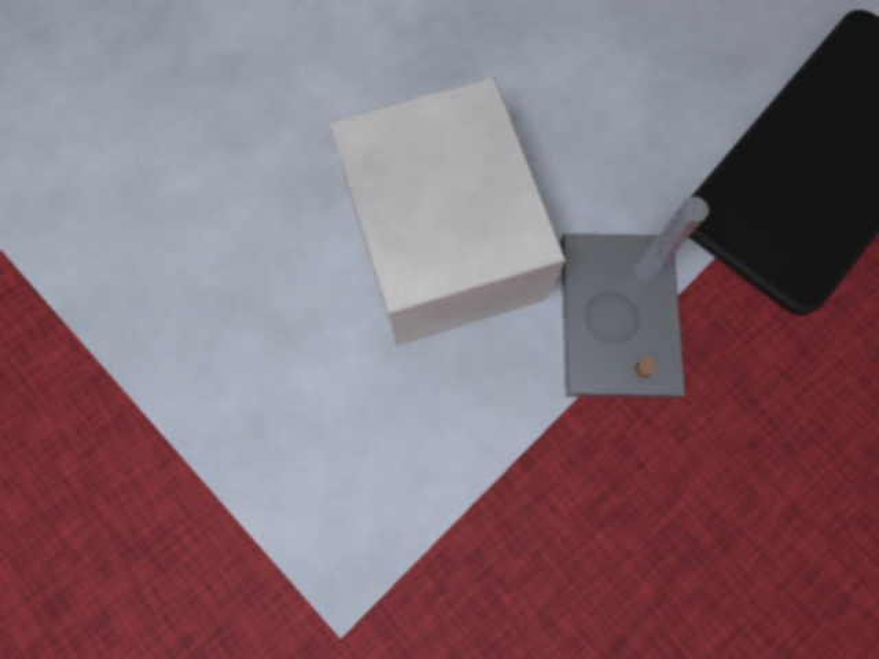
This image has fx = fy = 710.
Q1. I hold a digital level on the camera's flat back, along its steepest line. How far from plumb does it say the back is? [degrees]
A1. 75

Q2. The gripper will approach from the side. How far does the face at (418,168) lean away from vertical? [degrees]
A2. 90

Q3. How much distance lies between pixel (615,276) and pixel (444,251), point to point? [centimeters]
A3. 8

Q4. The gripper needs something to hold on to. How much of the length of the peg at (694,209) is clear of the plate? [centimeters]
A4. 6

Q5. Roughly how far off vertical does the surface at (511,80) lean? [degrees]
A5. 90

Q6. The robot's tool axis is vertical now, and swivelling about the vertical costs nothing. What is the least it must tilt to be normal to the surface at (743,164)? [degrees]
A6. 0

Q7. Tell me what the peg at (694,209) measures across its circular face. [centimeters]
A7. 1

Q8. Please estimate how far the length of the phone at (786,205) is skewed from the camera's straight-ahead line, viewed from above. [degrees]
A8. 41

